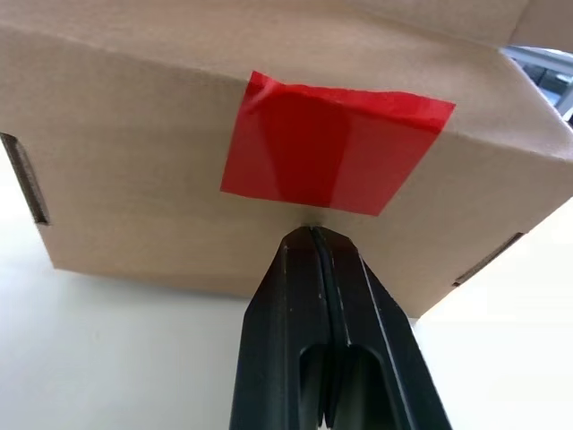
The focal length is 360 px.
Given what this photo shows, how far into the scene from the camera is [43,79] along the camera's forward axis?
61mm

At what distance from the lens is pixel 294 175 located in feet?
0.26

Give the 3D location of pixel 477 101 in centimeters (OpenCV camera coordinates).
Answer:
(4.5, -2.8, 8.3)

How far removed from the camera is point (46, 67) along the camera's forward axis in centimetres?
6.0

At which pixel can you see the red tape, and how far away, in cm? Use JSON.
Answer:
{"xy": [336, 148], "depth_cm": 7.3}

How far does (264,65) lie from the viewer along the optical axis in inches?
2.65

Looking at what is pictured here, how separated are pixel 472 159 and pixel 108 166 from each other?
7.9cm

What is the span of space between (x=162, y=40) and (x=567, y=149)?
9.0 cm

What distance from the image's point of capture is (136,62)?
61mm

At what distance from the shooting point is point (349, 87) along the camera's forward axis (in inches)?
2.78

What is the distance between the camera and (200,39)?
0.221 feet

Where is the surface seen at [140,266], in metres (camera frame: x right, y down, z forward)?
(-0.044, 0.015, 0.107)

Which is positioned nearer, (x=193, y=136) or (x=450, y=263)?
(x=193, y=136)

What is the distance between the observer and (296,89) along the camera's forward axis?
0.215 feet

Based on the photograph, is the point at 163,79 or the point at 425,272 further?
the point at 425,272

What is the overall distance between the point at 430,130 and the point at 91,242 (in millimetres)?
90

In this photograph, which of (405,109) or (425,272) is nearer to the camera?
(405,109)

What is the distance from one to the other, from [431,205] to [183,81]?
6.3 centimetres
